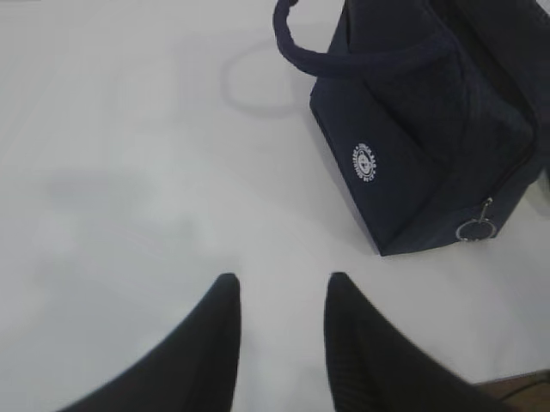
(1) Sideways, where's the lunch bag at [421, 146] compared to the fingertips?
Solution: 0.107 metres to the right.
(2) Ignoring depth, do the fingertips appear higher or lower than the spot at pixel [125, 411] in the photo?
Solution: Higher.
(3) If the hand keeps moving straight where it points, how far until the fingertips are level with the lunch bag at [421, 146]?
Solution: 0.212 metres.
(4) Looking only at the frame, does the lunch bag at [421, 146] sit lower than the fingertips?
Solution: No.
